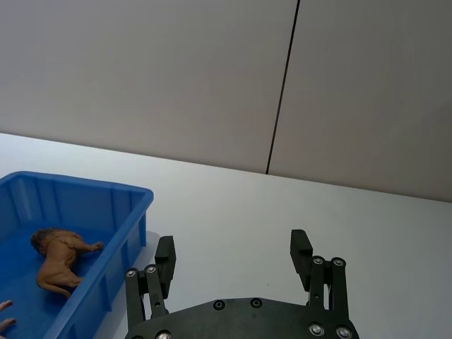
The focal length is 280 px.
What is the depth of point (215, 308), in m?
0.10
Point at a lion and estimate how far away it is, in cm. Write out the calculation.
Position in the image: (60, 258)
Opposite edges: (48, 290), (71, 231)
Size in the image = sqrt((71 - 48)^2 + (290 - 231)^2) = 63 px
Actual size ≈ 6.6 cm
Depth = focal length * actual size / size in the image = 280 * 6.6 / 63 = 29.3 cm
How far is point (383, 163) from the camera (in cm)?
54.3
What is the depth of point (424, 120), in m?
0.50
